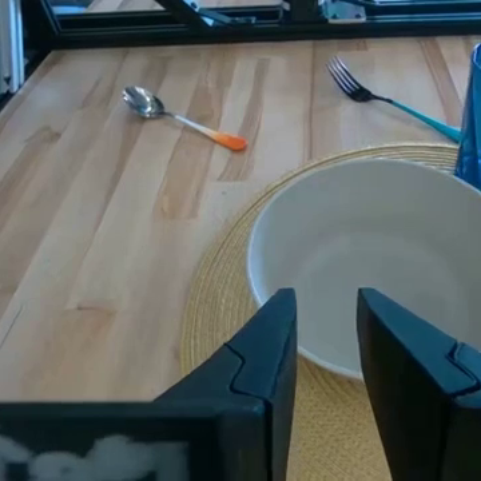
### In an unmirrored copy of the camera image, which side of the teal-handled fork at <354, 88> would the teal handle at <434, 122> appear on: left or right?
Right.

### If this camera image were flipped horizontally once, which side of the teal-handled fork at <354, 88> would the spoon at <140, 99> be on: right or left?
Right.

